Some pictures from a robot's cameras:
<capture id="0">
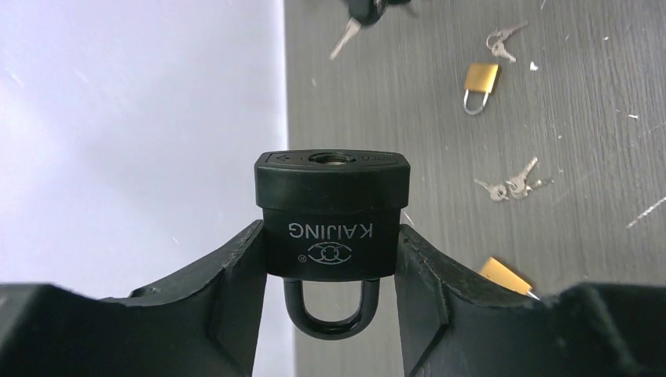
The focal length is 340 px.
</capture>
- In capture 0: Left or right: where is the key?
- Right
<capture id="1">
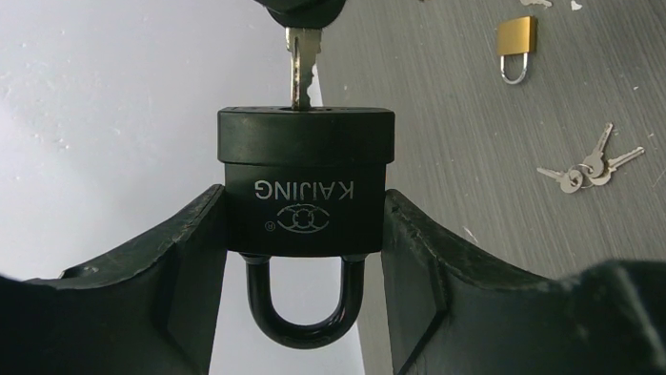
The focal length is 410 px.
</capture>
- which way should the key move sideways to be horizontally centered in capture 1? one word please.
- Left
